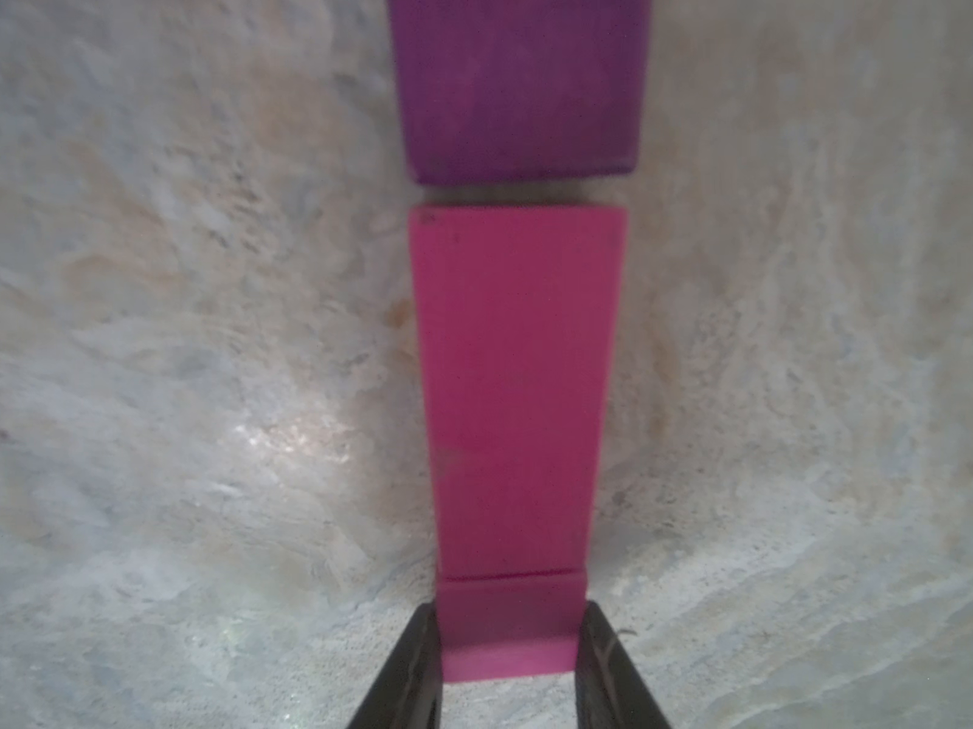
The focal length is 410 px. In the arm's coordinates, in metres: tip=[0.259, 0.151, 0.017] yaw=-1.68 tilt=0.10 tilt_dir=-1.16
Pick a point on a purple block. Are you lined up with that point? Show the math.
Purple block: at (520, 77)
Going straight down, the gripper lands at: (510, 615)
Gap right in the image ≈ 0.000 m
Gap up in the image ≈ 0.096 m
Image right, in the arm's axes = (cos(yaw), sin(yaw)) = (cos(-1.68), sin(-1.68)) = (-0.109, -0.994)
Image up, in the arm's axes = (-sin(yaw), cos(yaw)) = (0.994, -0.109)
Move = gap right × image right + gap up × image up = 0.000 × (-0.109, -0.994) + 0.096 × (0.994, -0.109) = (0.095, -0.010) m
Target = tip + move = (0.259, 0.151) + (0.095, -0.010) = (0.354, 0.141) m
Length of the move = √(0.095² + (-0.010)²) = 0.096 m
Lined up (within 0.02 m)? 0.096 ≥ 0.02, so no
